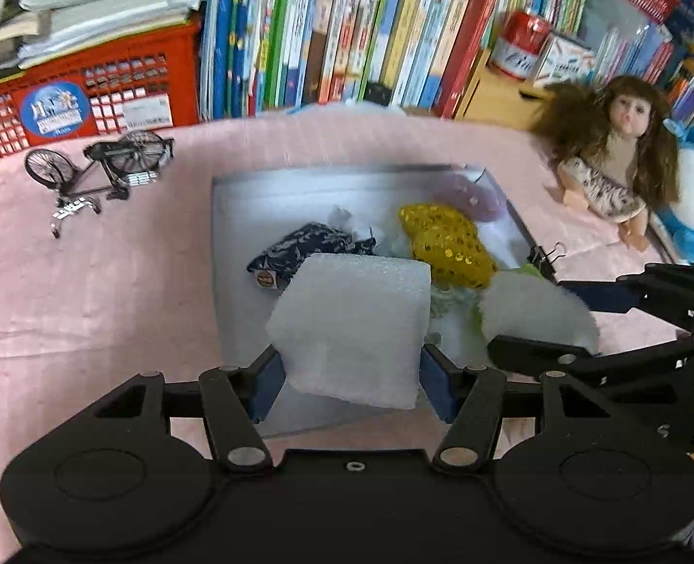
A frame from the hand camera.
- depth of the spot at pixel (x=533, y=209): 0.413 metres.
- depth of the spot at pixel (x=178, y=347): 0.246 metres.
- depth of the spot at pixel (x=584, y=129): 0.411 metres.
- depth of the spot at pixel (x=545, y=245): 0.382 metres.
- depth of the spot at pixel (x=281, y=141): 0.389 metres.
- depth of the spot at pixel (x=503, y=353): 0.165 metres.
